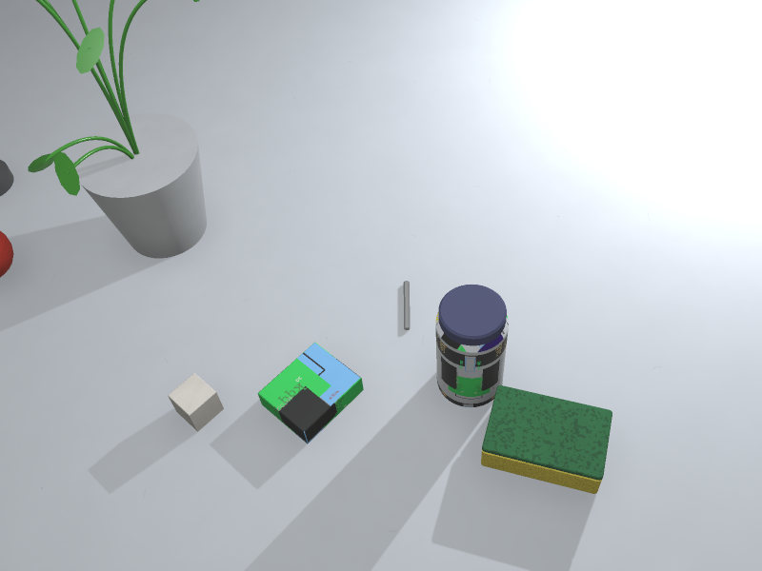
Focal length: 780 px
Q: How far is point (611, 11) from where the picture was taken?
A: The photo places point (611, 11) at a depth of 1.213 m.
Q: How far is the jar at (471, 344) away from the box at (310, 392)?
A: As the crow flies, the jar at (471, 344) to the box at (310, 392) is 0.185 m.
Q: Estimate the camera's range to the box at (310, 392).
A: The box at (310, 392) lies at roughly 0.796 m from the camera.
Q: Taking 0.38 m as the threshold, is the block at (196, 402) beyond it from the camera?
A: Yes.
Q: farther from camera: the jar at (471, 344) or point (205, 168)?
A: Between the jar at (471, 344) and point (205, 168), the one lying at greater depth is point (205, 168).
